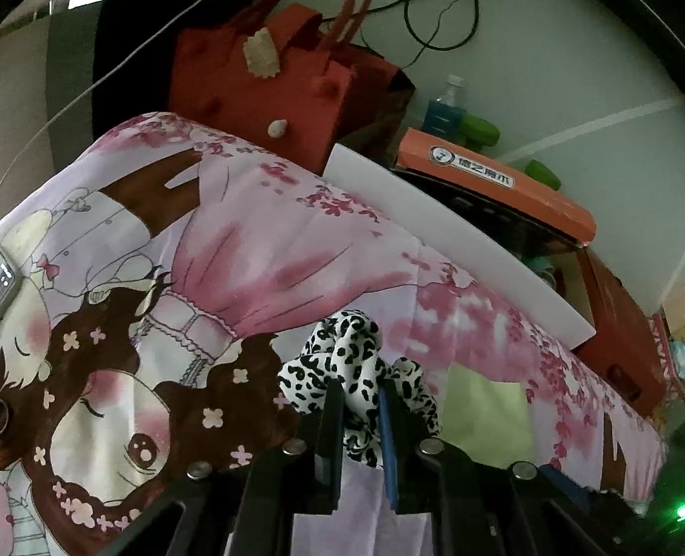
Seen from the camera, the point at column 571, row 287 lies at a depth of 404 mm.
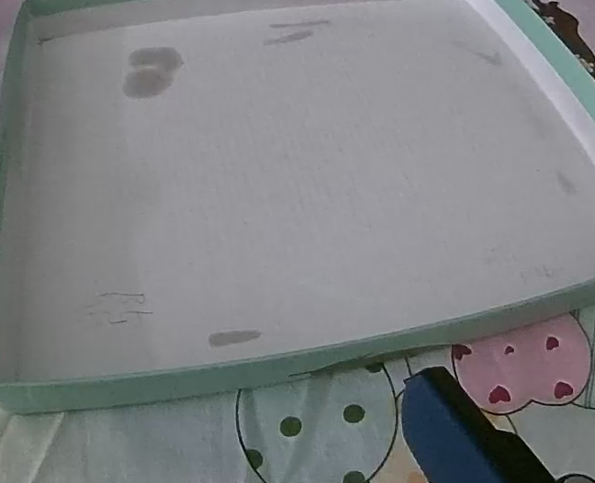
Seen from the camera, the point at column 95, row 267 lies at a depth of 211 mm.
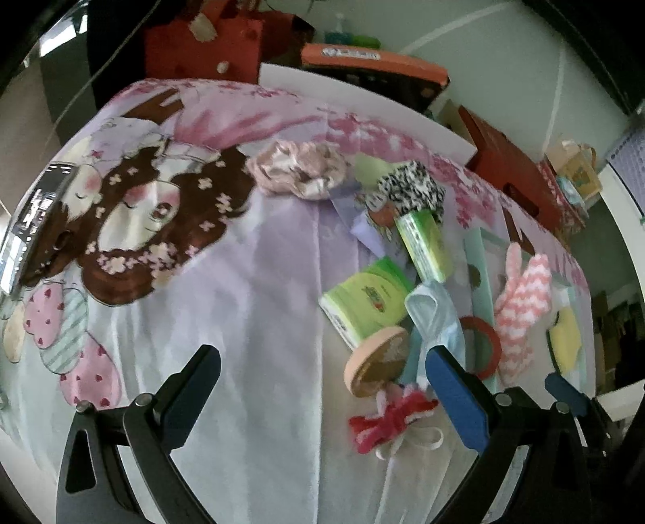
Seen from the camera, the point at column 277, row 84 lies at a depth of 323 mm.
